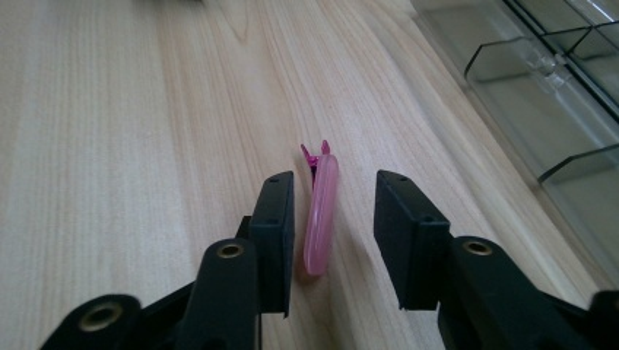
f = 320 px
Question: How far back from the lens is point (435, 19), in centimetres? Number only.
Answer: 18.6

Question: What distance is point (146, 273) from the camera at, in centimetres? Number only.
Answer: 10.9

Question: Say how far point (146, 273) is from point (435, 19). [centimetres] Number only.
Answer: 19.7

Question: Tell me how far into the scene point (459, 137) sits, measured from the camera. [centimetres] Number only.
Answer: 14.6

Question: What is the true 3D distance from point (345, 327) to point (311, 75), in centimetres? Number only.
Answer: 11.5

Question: I need the actual distance from point (152, 149) to point (121, 57), not the on-screen one. [centimetres] Number only.
Answer: 6.1

Question: Point (345, 327) and point (311, 75): which one is nearer to the camera?
Answer: point (345, 327)

